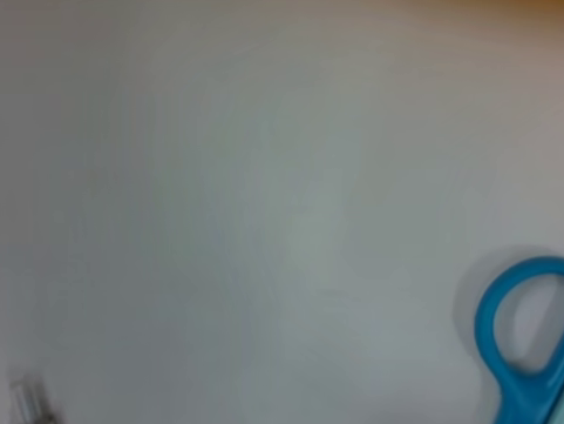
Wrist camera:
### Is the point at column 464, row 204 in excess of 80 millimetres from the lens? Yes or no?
yes

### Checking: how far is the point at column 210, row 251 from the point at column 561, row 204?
about 92 millimetres

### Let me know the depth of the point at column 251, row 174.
about 190 millimetres

